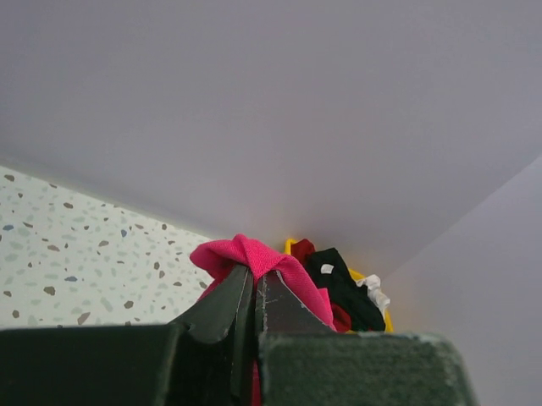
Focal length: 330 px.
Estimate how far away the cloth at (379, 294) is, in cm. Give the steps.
Real size ~ 10.3 cm
Endpoints: (365, 278), (388, 305)
Apparent size = sqrt((388 - 365)**2 + (305 - 278)**2) = 35 px
Distance = focal length * real size / apparent size = 330 * 10.3 / 35 = 97.1 cm
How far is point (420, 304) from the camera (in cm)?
99.6
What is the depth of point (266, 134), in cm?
72.4
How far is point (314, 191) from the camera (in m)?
0.846
